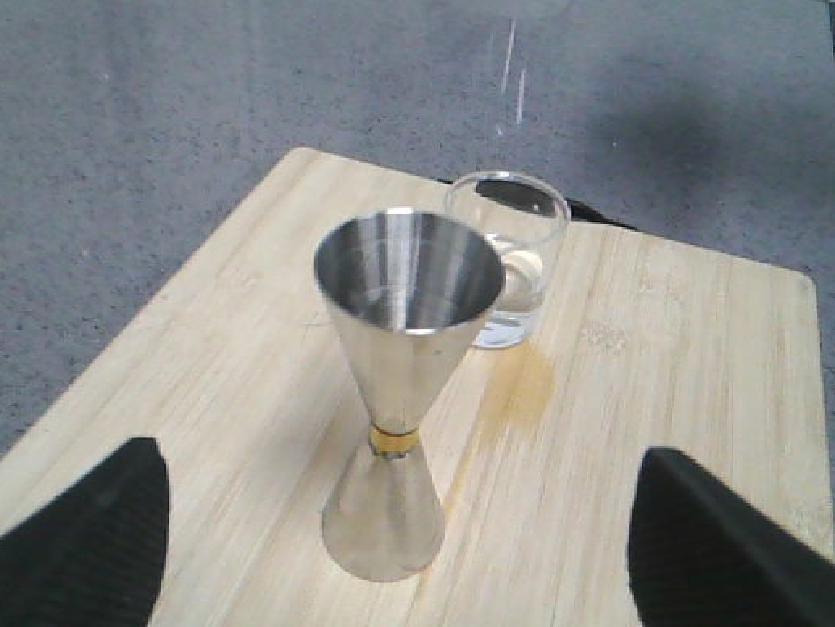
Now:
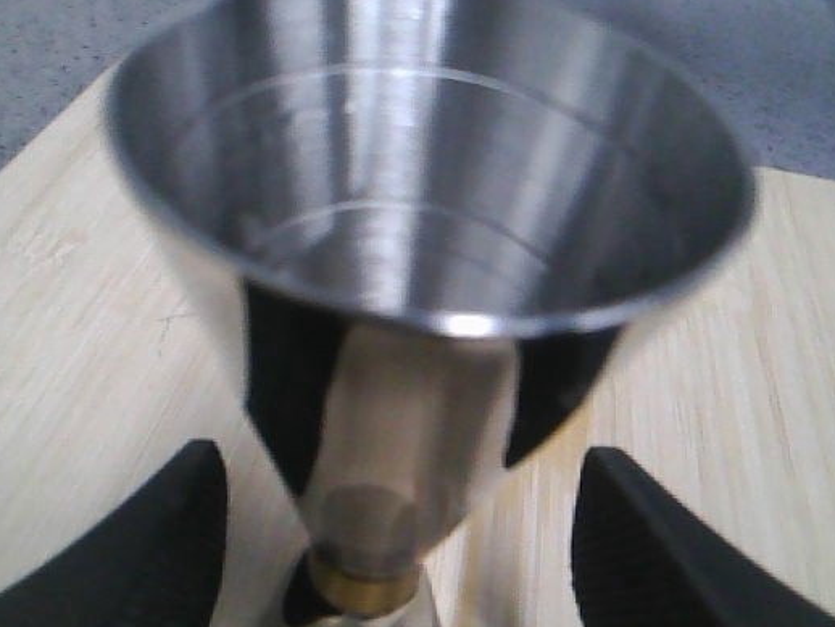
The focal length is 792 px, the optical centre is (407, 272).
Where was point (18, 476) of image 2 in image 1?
[229, 401]
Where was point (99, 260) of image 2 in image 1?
[269, 289]
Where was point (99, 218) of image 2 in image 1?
[270, 263]
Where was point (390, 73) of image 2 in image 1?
[400, 241]
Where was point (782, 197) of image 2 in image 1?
[724, 275]
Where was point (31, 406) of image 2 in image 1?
[234, 367]
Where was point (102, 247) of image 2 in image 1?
[271, 281]
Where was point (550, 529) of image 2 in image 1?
[509, 458]
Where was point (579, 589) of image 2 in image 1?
on the gripper
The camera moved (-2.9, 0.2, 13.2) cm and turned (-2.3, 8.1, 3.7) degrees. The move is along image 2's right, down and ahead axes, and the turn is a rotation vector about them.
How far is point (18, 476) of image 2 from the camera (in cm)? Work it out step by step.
Same point in image 1: (229, 401)
Lens distortion: small
Without the rotation = (229, 401) rotated by (2.3, -8.1, -3.7) degrees = (116, 389)
Disparity in x = 116 - 18 = 98 px
Pixels from centre = 116 - 407 = -291 px
Depth = (focal length * move right - pixels from centre * move ahead) / disparity = (792 * (-2.9) - (-291) * 13.2) / 98 = (-2296.8 - (-3841.2)) / 98 = 1544.4 / 98 = 15.8 cm
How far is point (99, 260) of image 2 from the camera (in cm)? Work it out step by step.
Same point in image 1: (269, 289)
Lens distortion: small
Without the rotation = (269, 289) rotated by (2.3, -8.1, -3.7) degrees = (150, 270)
Disparity in x = 150 - 99 = 51 px
Pixels from centre = 150 - 407 = -257 px
Depth = (focal length * move right - pixels from centre * move ahead) / disparity = (792 * (-2.9) - (-257) * 13.2) / 51 = (-2296.8 - (-3392.4)) / 51 = 1095.6 / 51 = 21.5 cm
